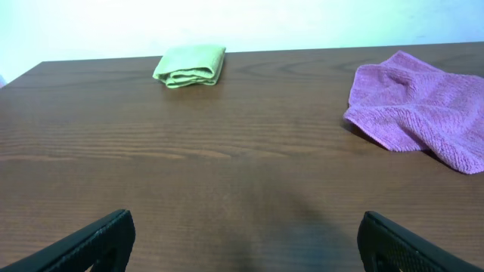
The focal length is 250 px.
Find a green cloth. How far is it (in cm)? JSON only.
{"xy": [189, 66], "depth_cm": 45.2}
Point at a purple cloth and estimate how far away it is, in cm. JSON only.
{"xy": [397, 117], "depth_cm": 32.2}
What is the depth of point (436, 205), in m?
0.255
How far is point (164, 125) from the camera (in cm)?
39.0
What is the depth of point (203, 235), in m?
0.248
